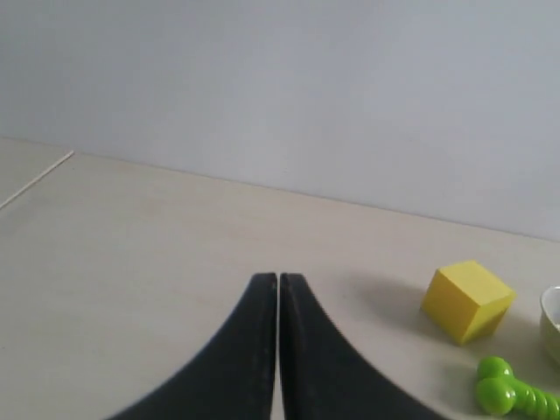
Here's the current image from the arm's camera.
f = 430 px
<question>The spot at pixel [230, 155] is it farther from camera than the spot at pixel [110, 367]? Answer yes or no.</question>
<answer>yes</answer>
